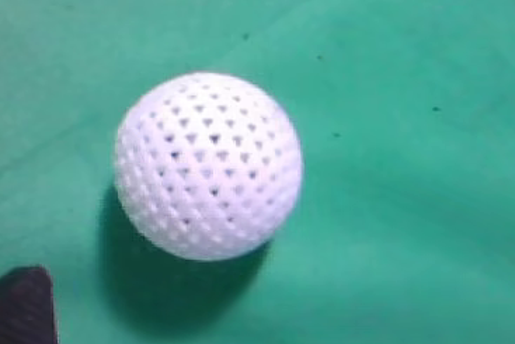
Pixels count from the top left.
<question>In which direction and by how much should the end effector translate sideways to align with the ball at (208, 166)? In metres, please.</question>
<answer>left: 0.019</answer>
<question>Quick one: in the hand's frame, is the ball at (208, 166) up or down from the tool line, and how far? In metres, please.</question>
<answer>up: 0.022</answer>
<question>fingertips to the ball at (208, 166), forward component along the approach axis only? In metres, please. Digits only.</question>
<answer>0.017</answer>
